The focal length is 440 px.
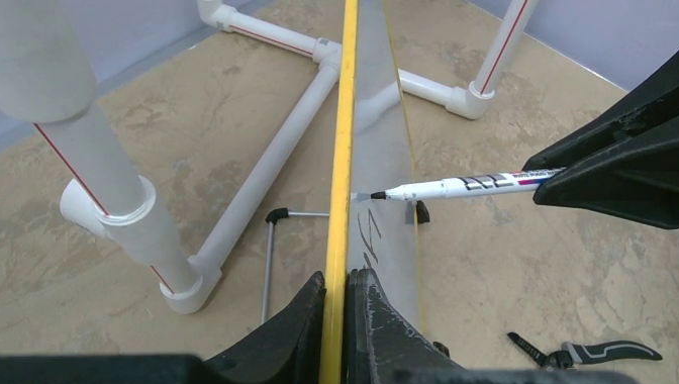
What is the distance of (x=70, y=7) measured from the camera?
1.608 ft

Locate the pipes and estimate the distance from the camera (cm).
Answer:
[110, 177], 21.4 cm

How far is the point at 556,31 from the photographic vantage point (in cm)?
72.2

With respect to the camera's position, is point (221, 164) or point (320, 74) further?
point (320, 74)

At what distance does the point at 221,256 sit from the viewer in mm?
411

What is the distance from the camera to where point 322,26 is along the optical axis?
649 mm

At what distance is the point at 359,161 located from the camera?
182 millimetres

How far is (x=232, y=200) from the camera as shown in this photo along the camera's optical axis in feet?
1.466

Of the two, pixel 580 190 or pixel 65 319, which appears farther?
pixel 65 319

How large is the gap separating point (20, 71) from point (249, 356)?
0.133 meters

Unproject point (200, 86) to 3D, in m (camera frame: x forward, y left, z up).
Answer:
(0.555, 0.172, 0.131)

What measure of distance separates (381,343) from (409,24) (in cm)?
66.7

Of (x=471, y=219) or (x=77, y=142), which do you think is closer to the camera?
(x=77, y=142)

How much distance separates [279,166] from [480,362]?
28.5 cm

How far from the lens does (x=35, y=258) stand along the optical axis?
414 mm

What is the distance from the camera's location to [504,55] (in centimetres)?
48.0

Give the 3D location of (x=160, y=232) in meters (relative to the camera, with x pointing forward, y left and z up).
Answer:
(0.267, 0.107, -0.025)

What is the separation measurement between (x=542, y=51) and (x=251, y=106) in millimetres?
469
